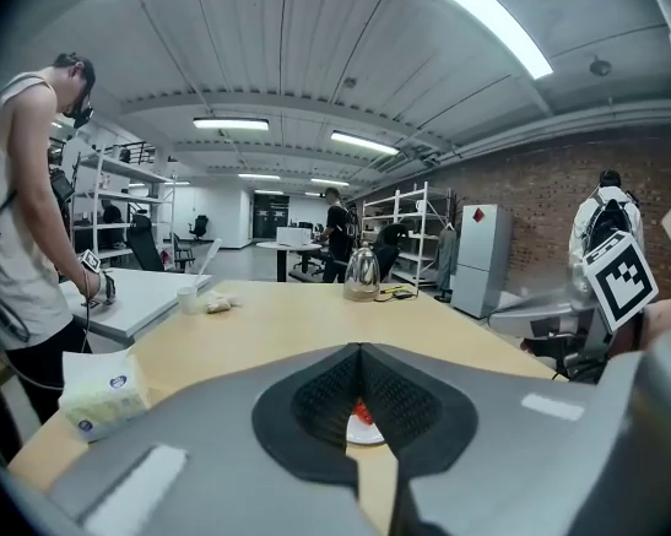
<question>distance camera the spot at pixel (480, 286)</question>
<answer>197 centimeters</answer>
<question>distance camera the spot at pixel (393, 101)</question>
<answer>186 centimeters</answer>
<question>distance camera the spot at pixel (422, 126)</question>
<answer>232 centimeters</answer>
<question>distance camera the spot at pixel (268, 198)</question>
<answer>483 centimeters</answer>
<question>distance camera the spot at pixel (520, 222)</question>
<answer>177 centimeters</answer>
